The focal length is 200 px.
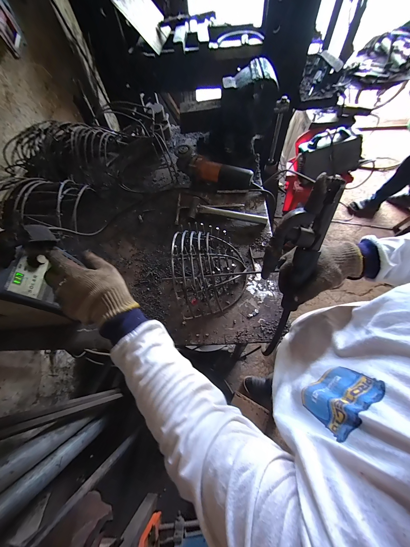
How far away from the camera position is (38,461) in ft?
2.368

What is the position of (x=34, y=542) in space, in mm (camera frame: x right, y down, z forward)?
(-512, 808, 608)

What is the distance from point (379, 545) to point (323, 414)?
9.9 cm

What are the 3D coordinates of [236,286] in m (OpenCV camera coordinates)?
(0.081, 0.035, 0.531)

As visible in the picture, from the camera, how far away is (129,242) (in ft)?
2.068

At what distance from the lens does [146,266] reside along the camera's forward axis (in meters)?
0.585

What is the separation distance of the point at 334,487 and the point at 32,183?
0.848 meters

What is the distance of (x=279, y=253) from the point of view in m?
0.326

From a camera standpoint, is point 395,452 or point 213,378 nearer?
point 395,452

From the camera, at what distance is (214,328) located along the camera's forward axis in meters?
0.483

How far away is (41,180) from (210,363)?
3.827ft

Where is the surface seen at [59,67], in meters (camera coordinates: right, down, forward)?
(-0.696, -0.986, 0.969)

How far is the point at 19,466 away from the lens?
0.654 metres

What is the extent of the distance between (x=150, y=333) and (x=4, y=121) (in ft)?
3.418

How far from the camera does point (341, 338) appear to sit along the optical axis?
30.3cm

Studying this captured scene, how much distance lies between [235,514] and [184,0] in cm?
231.3

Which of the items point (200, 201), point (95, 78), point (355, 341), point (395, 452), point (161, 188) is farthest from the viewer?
point (95, 78)

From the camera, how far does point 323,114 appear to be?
141.7 centimetres

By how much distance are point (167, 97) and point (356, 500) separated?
232.9 centimetres

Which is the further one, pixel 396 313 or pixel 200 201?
pixel 200 201

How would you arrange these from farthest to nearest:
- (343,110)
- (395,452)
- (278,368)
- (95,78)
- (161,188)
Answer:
(343,110) > (95,78) > (161,188) > (278,368) > (395,452)

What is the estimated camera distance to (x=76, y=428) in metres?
0.904
